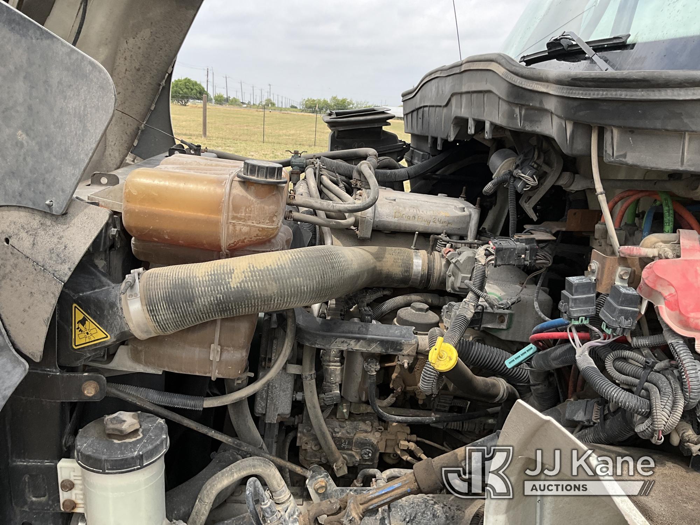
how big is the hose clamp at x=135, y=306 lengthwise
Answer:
9.6 cm
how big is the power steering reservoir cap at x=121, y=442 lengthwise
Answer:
13.5 cm
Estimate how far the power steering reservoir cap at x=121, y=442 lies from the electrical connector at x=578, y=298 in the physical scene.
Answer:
67.9 cm
